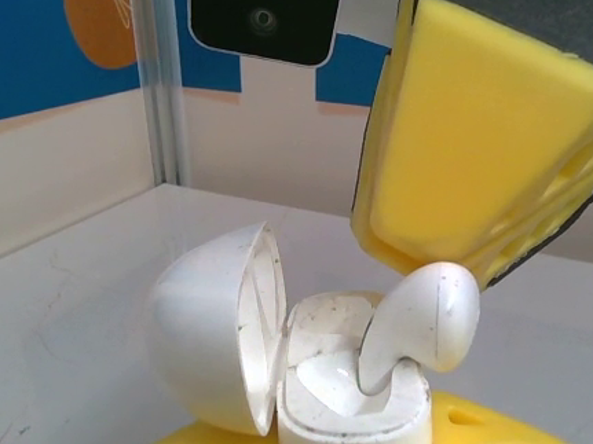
| distance from camera to the spot at (438, 120) | 78 millimeters |
| 3D distance between the spot at (30, 24) and the spot at (109, 91) | 128 millimeters |
| estimated depth of the spot at (483, 46) | 76 millimeters |
| depth at the spot at (505, 371) | 394 millimeters |
| the spot at (30, 24) depth from viewpoint | 611 millimeters |
| d(the spot at (61, 315), the spot at (505, 371)) | 370 millimeters |
| distance from the spot at (483, 46) to the spot at (438, 120) | 13 millimeters |
| more distant: the spot at (61, 315) or the spot at (319, 198) | the spot at (319, 198) |
